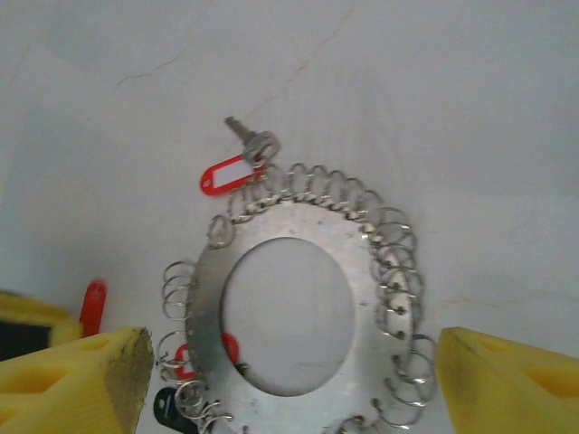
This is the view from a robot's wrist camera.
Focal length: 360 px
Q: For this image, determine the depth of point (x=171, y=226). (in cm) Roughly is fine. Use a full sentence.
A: The range from the camera to point (x=171, y=226) is 26 cm.
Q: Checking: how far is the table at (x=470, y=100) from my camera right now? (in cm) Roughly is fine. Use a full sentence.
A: In camera coordinates, the table at (x=470, y=100) has a depth of 18 cm.
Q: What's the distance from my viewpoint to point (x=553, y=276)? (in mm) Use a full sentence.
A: From the lens, point (x=553, y=276) is about 149 mm away.
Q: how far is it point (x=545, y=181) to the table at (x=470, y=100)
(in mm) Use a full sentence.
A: The real-world distance between point (x=545, y=181) and the table at (x=470, y=100) is approximately 53 mm.
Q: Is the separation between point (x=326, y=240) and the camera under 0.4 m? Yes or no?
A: yes
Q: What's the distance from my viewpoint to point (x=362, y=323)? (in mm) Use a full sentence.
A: The camera sees point (x=362, y=323) at a depth of 181 mm.
